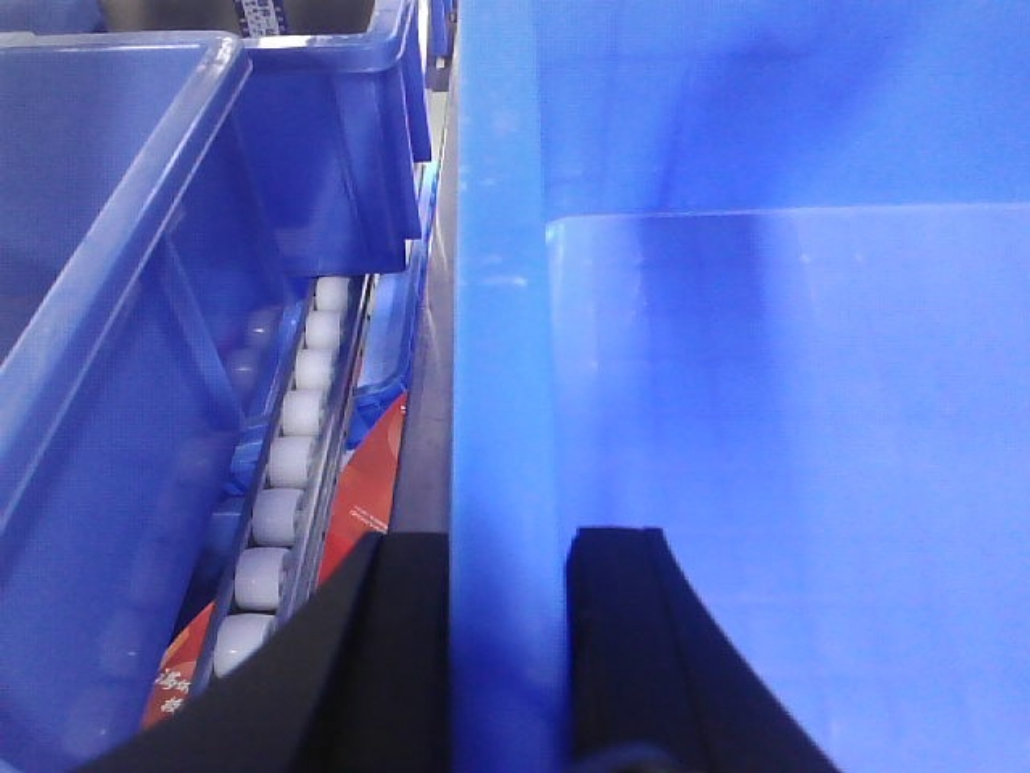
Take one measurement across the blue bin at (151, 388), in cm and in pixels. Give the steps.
Physical size: about 29.6 cm
Opposite edges: (151, 36), (151, 686)
Size in the image = 686 - 36 = 650 px
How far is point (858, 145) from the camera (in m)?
0.305
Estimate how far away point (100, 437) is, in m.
0.281
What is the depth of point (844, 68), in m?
0.283
